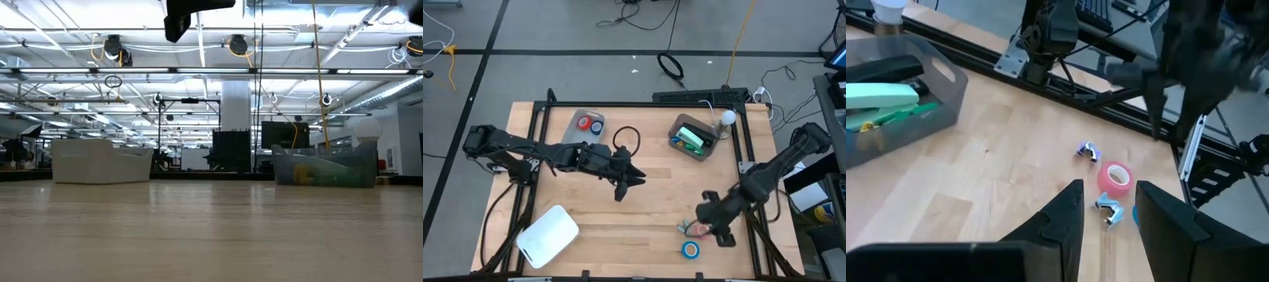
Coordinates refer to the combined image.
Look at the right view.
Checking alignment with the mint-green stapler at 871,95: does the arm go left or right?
Left
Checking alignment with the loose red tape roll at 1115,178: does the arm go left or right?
Right
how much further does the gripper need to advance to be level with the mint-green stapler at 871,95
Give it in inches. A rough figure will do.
9in
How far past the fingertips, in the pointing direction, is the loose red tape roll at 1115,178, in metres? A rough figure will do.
0.31m
